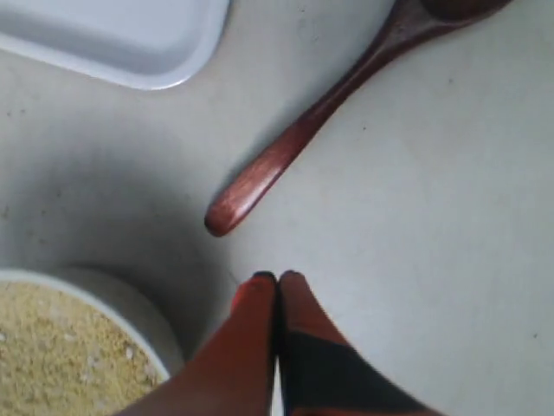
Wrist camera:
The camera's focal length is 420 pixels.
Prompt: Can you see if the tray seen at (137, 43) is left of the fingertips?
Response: yep

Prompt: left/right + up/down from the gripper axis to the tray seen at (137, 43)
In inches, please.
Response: left by 2.4 in; up by 2.6 in

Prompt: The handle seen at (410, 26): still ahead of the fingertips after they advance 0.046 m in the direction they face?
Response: yep

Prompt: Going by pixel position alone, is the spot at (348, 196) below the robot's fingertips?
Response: nope

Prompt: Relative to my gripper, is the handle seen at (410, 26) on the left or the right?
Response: right

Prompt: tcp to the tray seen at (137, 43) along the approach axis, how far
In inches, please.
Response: 3.7 in

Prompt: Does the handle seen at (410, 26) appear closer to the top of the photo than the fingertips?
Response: yep

